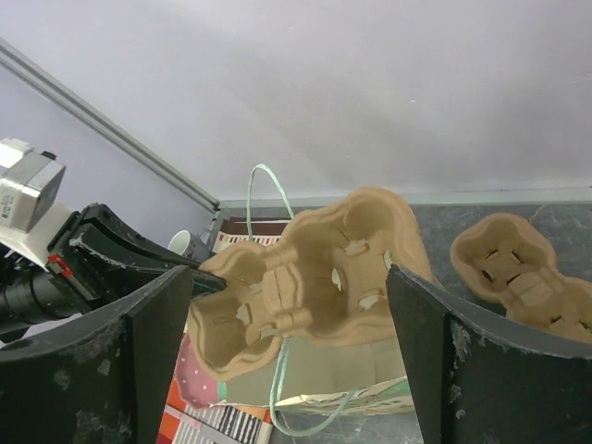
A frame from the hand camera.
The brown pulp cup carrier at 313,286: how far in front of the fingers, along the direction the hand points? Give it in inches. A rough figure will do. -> 2 inches
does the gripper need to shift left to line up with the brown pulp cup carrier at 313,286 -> no
